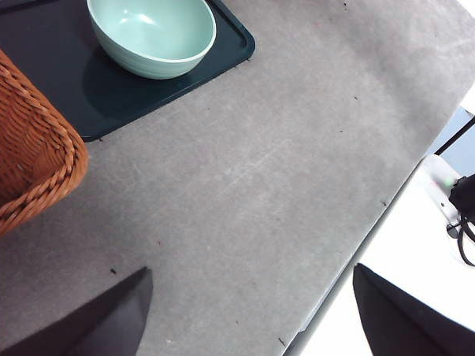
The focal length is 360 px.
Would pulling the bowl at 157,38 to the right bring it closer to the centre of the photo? Yes
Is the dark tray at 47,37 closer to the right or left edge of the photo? Left
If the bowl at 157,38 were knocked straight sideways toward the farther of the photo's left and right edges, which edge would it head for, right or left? Right
